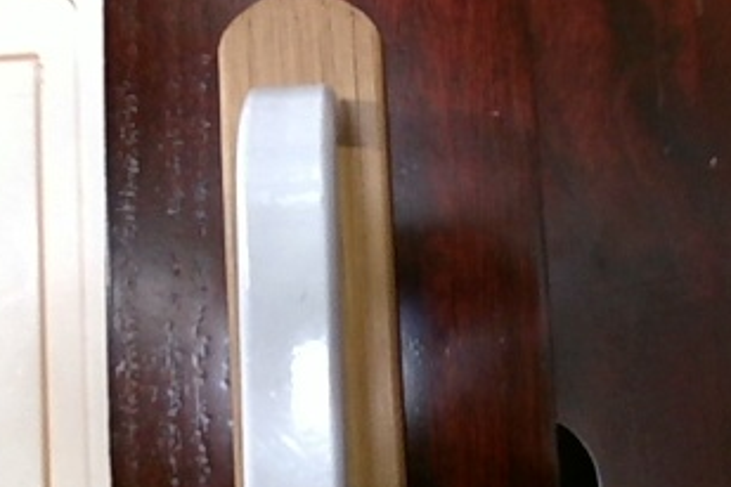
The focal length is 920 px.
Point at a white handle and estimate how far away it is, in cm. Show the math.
Location: (296, 395)
Endpoints: (243, 420), (342, 416)
Size in pixels = sqrt((342 - 243)**2 + (420 - 416)**2) = 99 px
Actual size ~ 1.3 cm
Depth = focal length * actual size / size in pixels = 920 * 1.3 / 99 = 12.1 cm
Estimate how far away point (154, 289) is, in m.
0.161
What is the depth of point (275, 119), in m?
0.122
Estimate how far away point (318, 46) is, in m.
0.147
